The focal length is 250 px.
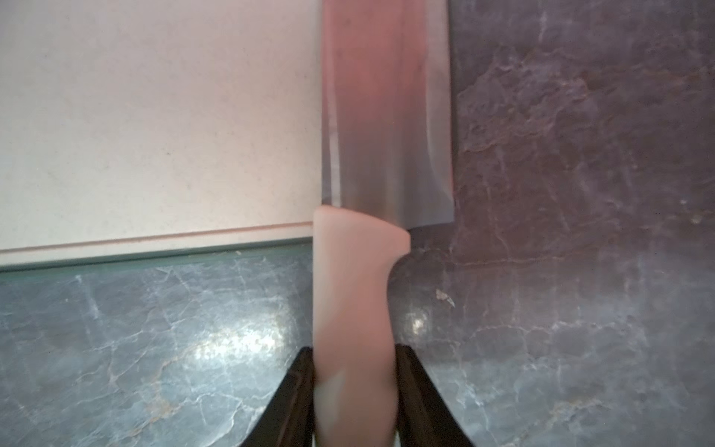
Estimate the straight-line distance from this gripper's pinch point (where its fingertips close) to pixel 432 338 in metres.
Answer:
0.04

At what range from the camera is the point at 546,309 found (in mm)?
120

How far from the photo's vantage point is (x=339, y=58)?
10.2 cm

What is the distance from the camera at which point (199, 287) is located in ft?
0.37

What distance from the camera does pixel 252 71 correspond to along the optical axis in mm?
101

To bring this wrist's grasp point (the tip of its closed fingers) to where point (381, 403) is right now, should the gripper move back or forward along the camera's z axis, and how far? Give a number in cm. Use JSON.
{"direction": "back", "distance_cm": 1.8}

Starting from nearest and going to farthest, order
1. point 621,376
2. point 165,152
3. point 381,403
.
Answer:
1. point 381,403
2. point 165,152
3. point 621,376

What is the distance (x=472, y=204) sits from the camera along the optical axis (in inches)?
4.53

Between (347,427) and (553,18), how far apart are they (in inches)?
6.76

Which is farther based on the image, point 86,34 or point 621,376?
point 621,376

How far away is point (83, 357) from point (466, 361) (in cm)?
17.5

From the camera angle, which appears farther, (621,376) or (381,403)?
(621,376)

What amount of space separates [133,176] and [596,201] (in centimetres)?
20.3

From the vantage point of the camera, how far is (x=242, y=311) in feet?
0.37

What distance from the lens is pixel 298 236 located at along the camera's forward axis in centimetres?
10.4

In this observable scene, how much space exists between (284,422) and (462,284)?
9.0 centimetres

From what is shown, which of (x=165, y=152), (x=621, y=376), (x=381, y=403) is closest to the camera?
(x=381, y=403)

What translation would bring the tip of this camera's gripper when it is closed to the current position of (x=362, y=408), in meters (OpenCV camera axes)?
(0.003, 0.003, -0.018)

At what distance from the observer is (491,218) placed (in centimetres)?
11.6

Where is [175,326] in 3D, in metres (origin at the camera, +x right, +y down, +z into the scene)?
(-0.080, 0.044, 0.113)

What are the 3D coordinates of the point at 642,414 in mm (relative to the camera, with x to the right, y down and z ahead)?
(146, 91, 126)

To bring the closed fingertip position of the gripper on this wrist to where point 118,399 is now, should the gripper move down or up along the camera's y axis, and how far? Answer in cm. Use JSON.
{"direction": "down", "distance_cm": 2.5}

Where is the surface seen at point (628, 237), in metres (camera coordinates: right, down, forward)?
(0.132, 0.007, 0.119)

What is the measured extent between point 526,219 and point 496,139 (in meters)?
0.04

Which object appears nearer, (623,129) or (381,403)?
(381,403)

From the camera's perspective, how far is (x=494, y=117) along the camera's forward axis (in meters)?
0.11

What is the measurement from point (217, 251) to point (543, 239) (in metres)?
0.15
